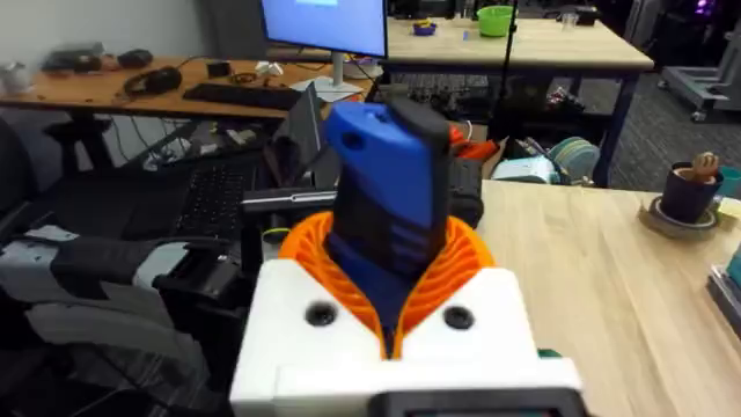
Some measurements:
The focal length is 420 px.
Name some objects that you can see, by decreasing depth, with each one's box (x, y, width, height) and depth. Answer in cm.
- clear glass cup: [562, 13, 16, 18], 254.7 cm
- black headphones: [123, 66, 59, 32], 165.1 cm
- black keyboard: [183, 83, 119, 27], 157.7 cm
- black keyboard: [176, 163, 79, 77], 83.5 cm
- black laptop: [122, 85, 217, 155], 83.4 cm
- dark plant pot: [660, 162, 64, 62], 70.7 cm

